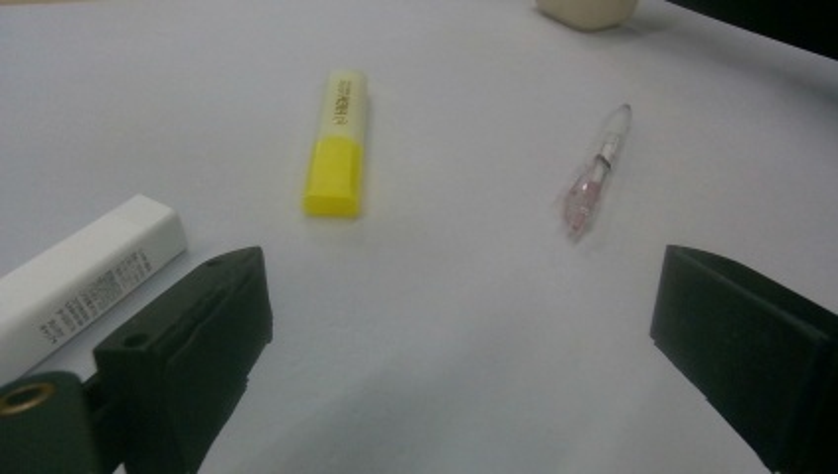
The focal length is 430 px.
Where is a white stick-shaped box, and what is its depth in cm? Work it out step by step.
Location: (89, 271)
Opposite edges: (50, 248), (101, 315)
Apparent span = √((101 − 50)² + (315 − 248)²) = 84 px
Real span ≈ 2.6 cm
Depth = focal length × real span / apparent span = 430 × 2.6 / 84 = 13.3 cm
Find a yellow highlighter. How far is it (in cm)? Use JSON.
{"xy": [336, 143], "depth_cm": 20.4}
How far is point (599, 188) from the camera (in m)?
0.21
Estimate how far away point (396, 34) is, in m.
0.34
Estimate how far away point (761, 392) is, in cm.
6.6
